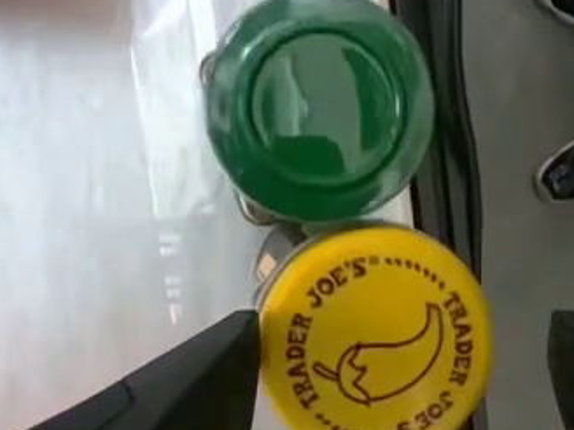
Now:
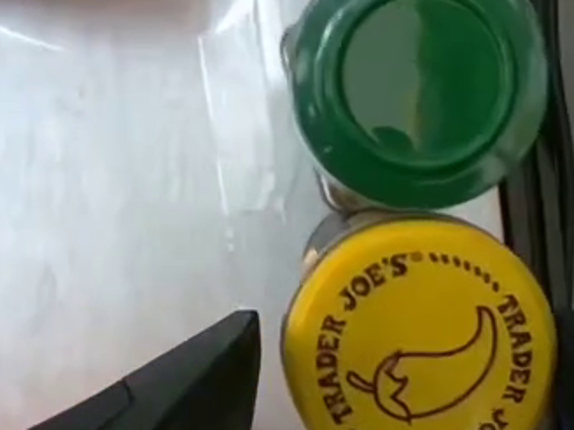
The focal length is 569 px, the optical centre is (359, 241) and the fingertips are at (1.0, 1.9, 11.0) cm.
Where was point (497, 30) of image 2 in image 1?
[387, 67]
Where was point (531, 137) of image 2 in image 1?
[417, 159]
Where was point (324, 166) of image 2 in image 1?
[239, 187]
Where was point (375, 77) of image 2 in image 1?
[281, 106]
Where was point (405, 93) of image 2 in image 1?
[307, 121]
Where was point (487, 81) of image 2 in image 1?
[379, 110]
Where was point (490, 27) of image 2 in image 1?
[381, 63]
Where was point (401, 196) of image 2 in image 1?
[312, 211]
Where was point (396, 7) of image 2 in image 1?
[298, 45]
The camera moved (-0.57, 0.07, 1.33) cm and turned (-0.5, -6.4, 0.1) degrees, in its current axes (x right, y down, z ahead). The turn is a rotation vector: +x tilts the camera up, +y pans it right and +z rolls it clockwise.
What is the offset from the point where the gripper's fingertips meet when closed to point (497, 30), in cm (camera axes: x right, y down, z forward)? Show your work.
Same point in image 1: (387, 67)
Lens distortion: small
Corrected for the turn = (387, 67) rotated by (0.5, 6.4, -0.1) degrees = (451, 59)
Shift in x = 451 - 497 = -46 px
Pixels from centre = 451 - 359 = 92 px
Depth = (focal length * move right - pixels from centre * move ahead) / shift = (569 * (-0.57) - 92 * 1.33) / (-46) = (-324.33 - 122.36) / (-46) = -446.69 / (-46) = 9.7 cm
Right of the camera = (x - centre x) * depth / focal length = (497 - 359) * 9.7 / 569 = 2.4 cm
Down from the camera = (y - centre y) * depth / focal length = (30 - 241) * 9.7 / 569 = -3.6 cm
From the fingertips = (right, down, depth) - fingertips = (2.4, -3.6, 9.7) - (1.0, 1.9, 11.0) = (1.4, -5.5, -1.3) cm
Between the fingers? no
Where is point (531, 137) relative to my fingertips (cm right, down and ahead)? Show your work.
Same point in image 1: (417, 159)
Lens distortion: small
Corrected for the turn = (417, 159) rotated by (0.5, 6.4, -0.1) degrees = (482, 152)
Shift in x = 482 - 531 = -49 px
Pixels from centre = 482 - 359 = 123 px
Depth = (focal length * move right - pixels from centre * move ahead) / shift = (569 * (-0.57) - 123 * 1.33) / (-49) = (-324.33 - 163.59) / (-49) = -487.92 / (-49) = 10.0 cm
Right of the camera = (x - centre x) * depth / focal length = (531 - 359) * 10.0 / 569 = 3.0 cm
Down from the camera = (y - centre y) * depth / focal length = (137 - 241) * 10.0 / 569 = -1.8 cm
From the fingertips = (right, down, depth) - fingertips = (3.0, -1.8, 10.0) - (1.0, 1.9, 11.0) = (2.0, -3.7, -1.0) cm
Between the fingers? no
